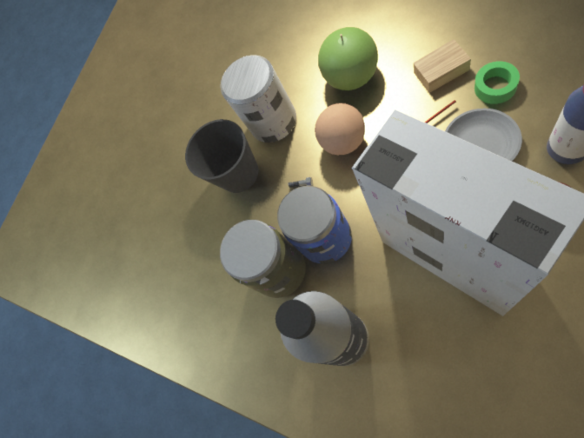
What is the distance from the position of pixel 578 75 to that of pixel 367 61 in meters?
0.256

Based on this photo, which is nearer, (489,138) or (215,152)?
(489,138)

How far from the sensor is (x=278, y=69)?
68.6 centimetres

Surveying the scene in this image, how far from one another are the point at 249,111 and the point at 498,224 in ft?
1.173

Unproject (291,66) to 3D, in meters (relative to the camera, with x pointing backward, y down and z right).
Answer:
(-0.681, -0.238, -0.001)

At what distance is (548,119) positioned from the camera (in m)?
0.536

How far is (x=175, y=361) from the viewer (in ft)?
1.898

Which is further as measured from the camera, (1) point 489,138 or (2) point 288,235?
(1) point 489,138

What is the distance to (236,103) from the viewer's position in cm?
55.3

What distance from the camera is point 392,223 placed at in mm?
430

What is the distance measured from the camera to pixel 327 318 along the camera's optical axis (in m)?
0.372

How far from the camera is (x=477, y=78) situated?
56.0 cm

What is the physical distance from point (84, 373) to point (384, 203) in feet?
4.339

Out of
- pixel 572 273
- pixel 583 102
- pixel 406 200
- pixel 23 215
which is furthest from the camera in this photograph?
pixel 23 215

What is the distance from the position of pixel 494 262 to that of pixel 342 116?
283 millimetres

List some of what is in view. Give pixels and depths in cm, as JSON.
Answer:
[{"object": "can", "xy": [259, 98], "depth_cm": 54.7}, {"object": "box", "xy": [467, 210], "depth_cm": 31.3}]

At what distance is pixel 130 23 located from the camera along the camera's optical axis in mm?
833

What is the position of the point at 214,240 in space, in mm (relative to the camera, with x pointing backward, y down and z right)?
(-621, 30, -111)
